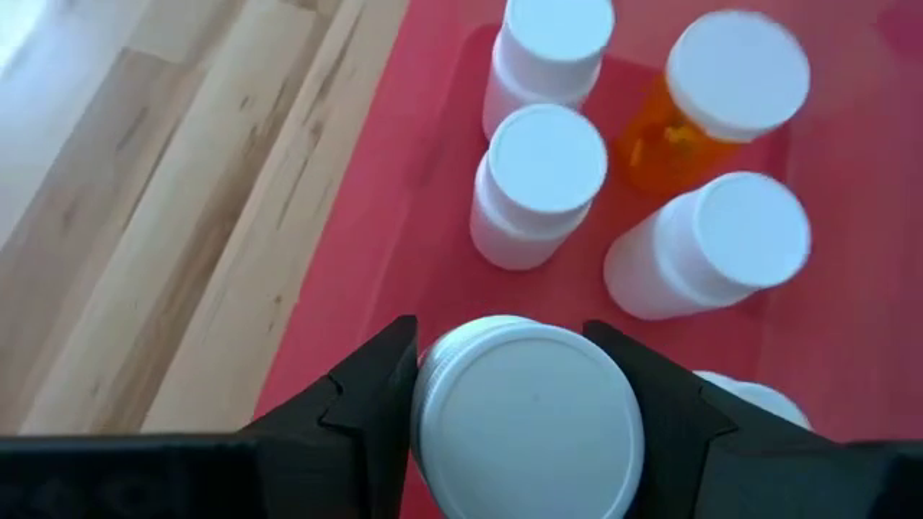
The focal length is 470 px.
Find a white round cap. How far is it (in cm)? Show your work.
Pixel: (530, 440)
Edges: (418, 420), (639, 420)
Apparent size = 639 - 418 = 221 px
True size ≈ 3.5 cm
Depth = focal length · true size / apparent size = 470 · 3.5 / 221 = 7.4 cm
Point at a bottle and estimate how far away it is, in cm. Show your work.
Pixel: (729, 92)
Edges: (669, 53), (738, 145)
Apparent size = √((738 - 669)² + (145 - 53)²) = 115 px
True size ≈ 3.8 cm
Depth = focal length · true size / apparent size = 470 · 3.8 / 115 = 15.5 cm
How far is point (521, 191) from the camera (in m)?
0.138
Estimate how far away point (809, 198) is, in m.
0.210
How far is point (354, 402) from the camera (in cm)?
6.6
